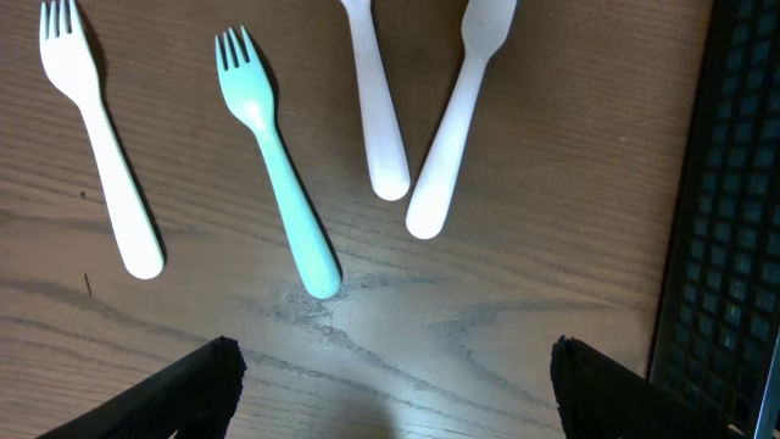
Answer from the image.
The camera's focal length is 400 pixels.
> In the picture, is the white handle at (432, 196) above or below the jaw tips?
above
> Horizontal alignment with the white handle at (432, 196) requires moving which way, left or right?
right
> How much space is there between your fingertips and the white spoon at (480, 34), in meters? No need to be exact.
0.18 meters
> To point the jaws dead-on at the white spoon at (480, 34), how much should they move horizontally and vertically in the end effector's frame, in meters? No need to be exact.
0.05 meters to the right, then 0.07 meters up
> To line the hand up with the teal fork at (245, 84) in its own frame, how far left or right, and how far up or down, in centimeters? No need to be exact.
8 centimeters to the left, then 4 centimeters up
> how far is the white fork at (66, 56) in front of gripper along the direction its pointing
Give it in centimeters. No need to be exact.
16 centimeters
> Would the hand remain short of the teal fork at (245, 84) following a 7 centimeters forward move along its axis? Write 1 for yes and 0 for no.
1
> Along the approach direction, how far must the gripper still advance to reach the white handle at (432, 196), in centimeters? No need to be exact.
14 centimeters
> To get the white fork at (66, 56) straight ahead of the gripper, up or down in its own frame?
up
